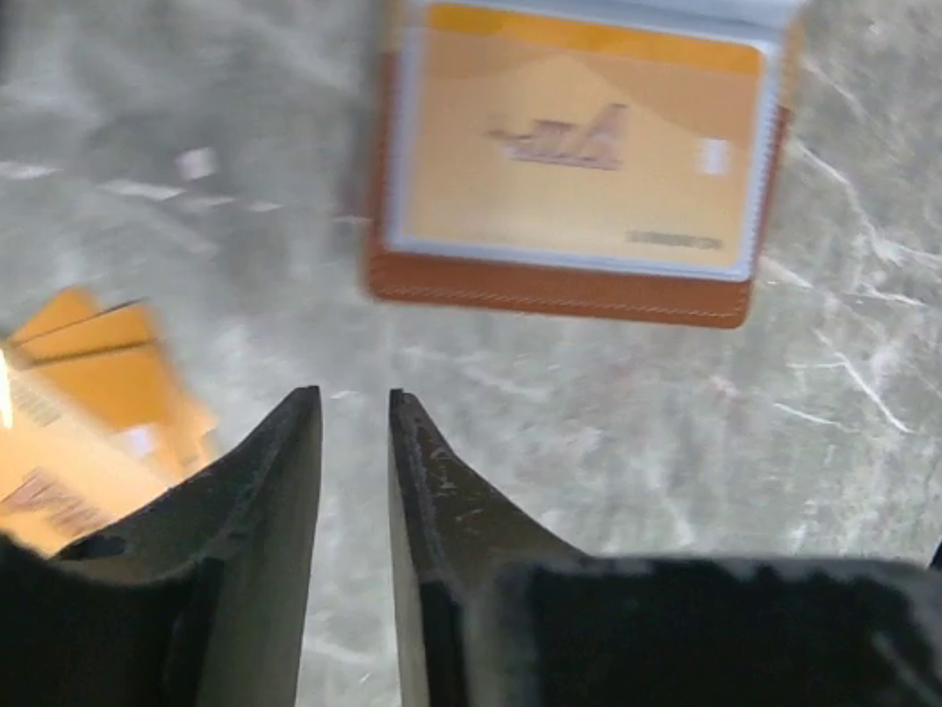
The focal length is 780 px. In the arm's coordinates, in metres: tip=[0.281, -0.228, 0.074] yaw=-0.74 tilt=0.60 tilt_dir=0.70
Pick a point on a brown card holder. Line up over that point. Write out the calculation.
Brown card holder: at (411, 277)
Where the gripper would land: (343, 314)
Offset right in the image ≈ 0.016 m
Offset up in the image ≈ 0.016 m
Image right, in the arm's axes = (cos(yaw), sin(yaw)) = (cos(-0.74), sin(-0.74)) = (0.738, -0.674)
Image up, in the arm's axes = (-sin(yaw), cos(yaw)) = (0.674, 0.738)
Move = offset right × image right + offset up × image up = 0.016 × (0.738, -0.674) + 0.016 × (0.674, 0.738) = (0.023, 0.001) m
Goal = tip + move = (0.281, -0.228) + (0.023, 0.001) = (0.304, -0.227) m
Length of the move = √(0.023² + 0.001²) = 0.023 m
Lined up already (within 0.02 m)? 0.023 ≥ 0.02, so no
